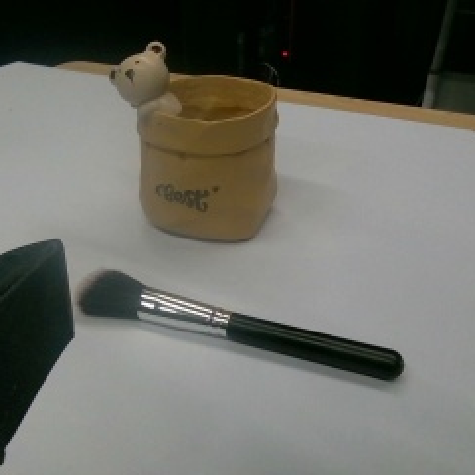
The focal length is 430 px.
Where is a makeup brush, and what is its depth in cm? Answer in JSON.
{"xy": [238, 325], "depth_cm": 18.8}
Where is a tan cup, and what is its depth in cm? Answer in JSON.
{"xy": [208, 157], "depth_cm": 21.8}
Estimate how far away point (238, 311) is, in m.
0.211
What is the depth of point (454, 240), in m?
0.247
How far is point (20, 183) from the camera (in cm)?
32.6
